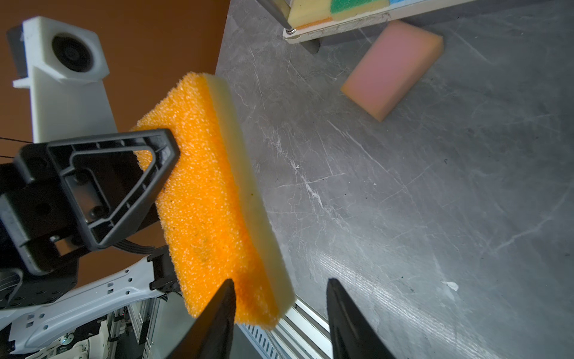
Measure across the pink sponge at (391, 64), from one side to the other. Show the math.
Actual size ≈ 7.4 cm
Edge pixels: (370, 48), (415, 83)
Size in the image = √((415 - 370)² + (83 - 48)²) = 57 px
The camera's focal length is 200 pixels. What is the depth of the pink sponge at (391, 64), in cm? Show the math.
Distance from the camera = focal length × actual size / size in the image = 200 × 7.4 / 57 = 26.0 cm
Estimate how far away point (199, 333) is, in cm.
6.4
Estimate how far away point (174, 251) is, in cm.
12.9
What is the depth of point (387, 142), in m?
0.27
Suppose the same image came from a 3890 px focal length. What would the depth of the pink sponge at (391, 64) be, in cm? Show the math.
Distance from the camera = focal length × actual size / size in the image = 3890 × 7.4 / 57 = 505.0 cm
